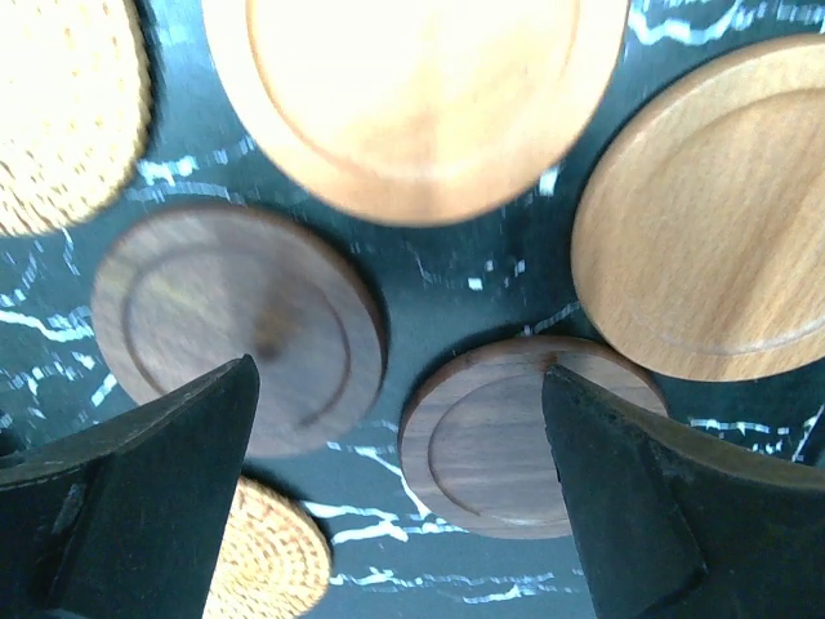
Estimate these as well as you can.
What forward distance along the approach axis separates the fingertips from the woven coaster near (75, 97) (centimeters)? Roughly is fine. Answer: About 3 cm.
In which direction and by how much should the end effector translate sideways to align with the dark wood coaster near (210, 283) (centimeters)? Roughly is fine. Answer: Left: 5 cm.
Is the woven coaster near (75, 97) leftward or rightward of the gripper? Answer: Left.
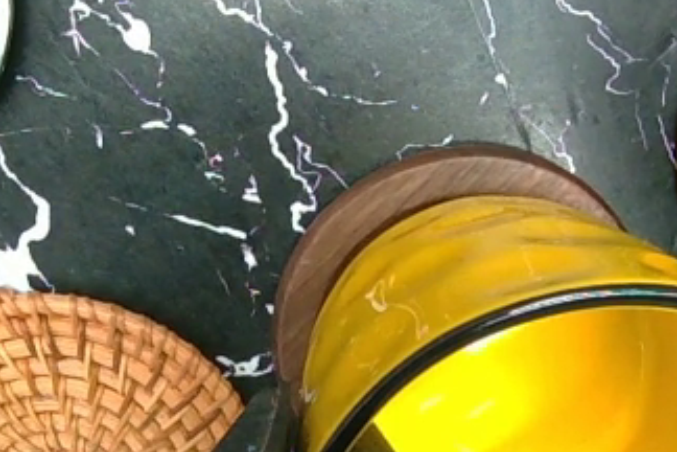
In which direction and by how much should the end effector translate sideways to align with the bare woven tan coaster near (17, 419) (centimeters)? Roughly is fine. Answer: Left: 7 cm.
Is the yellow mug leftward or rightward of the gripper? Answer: Right.
